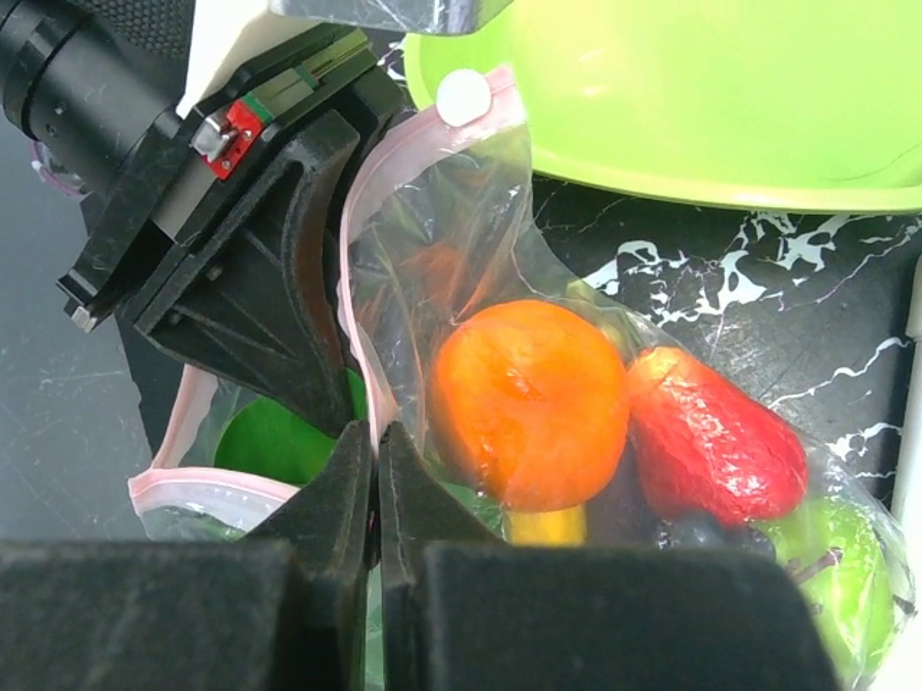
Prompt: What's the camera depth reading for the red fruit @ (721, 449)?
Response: Roughly 22.8 cm.

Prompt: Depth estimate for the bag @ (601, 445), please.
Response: It's about 22.5 cm away.

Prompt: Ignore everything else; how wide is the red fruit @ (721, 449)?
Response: I'd put it at 5.6 cm.

